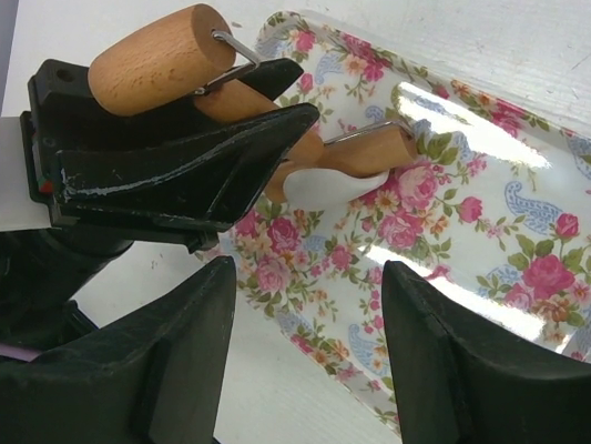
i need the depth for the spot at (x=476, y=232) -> 28.9 cm or so.
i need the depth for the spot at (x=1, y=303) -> 26.2 cm or so.
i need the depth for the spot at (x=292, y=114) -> 23.4 cm or so.
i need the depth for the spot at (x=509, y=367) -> 6.5 cm or so.
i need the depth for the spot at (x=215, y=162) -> 23.1 cm or so.
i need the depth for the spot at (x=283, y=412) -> 38.9 cm or so.
